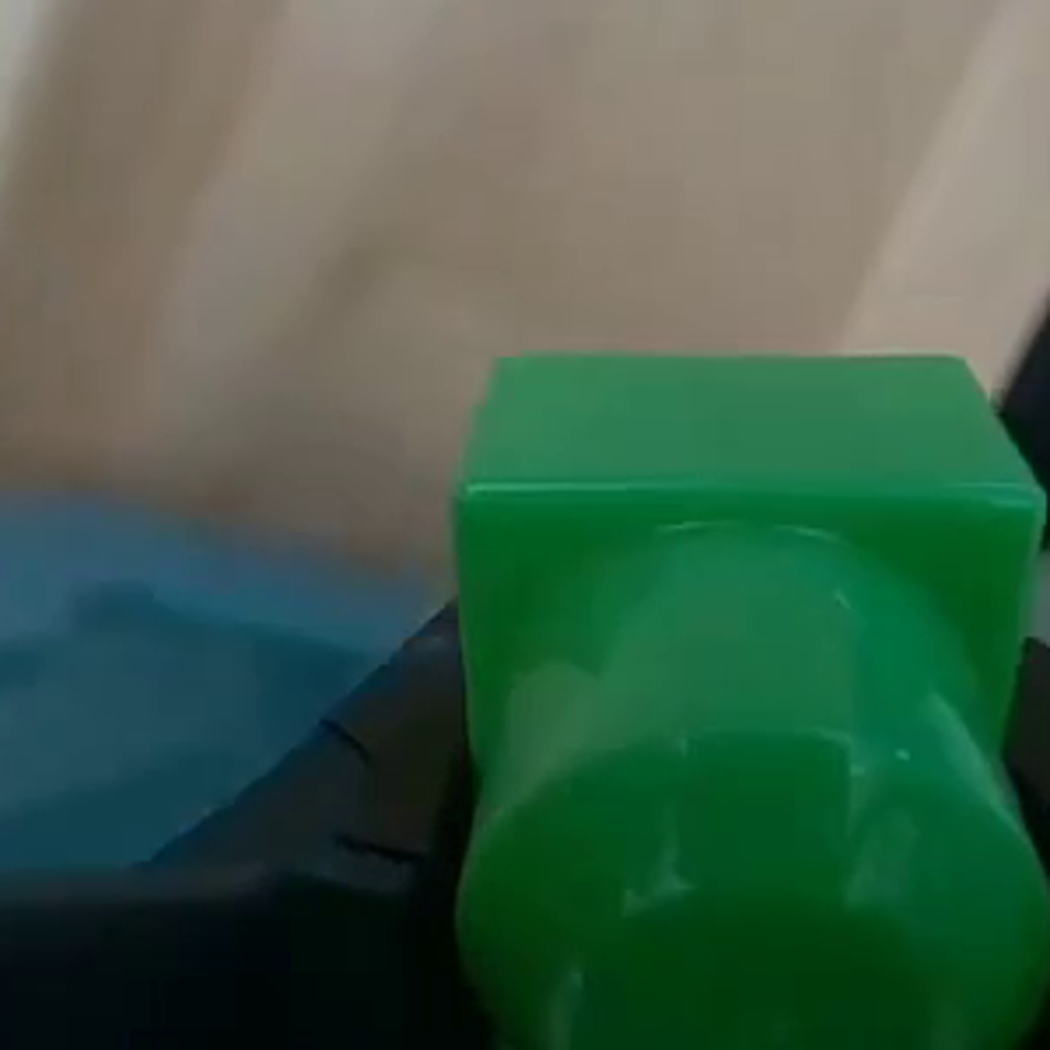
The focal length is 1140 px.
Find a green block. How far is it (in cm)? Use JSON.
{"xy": [743, 677], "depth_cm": 5.3}
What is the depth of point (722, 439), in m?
0.069
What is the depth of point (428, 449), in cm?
19.3
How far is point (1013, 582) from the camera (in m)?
0.064
